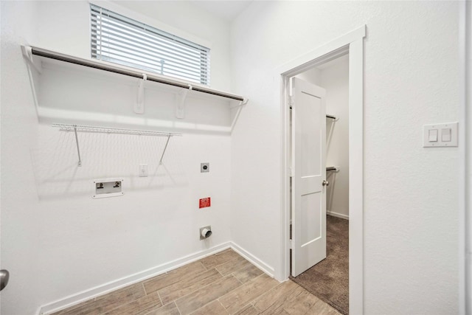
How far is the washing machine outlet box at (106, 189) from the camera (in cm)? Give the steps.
Endpoints: (94, 189), (122, 186)
Real size ≈ 25.7 cm
Size in the image = √((122 − 94)² + (189 − 186)²) = 28 px
Focal length ≈ 180 px
Depth = focal length × real size / size in the image = 180 × 25.7 / 28 = 165.2 cm
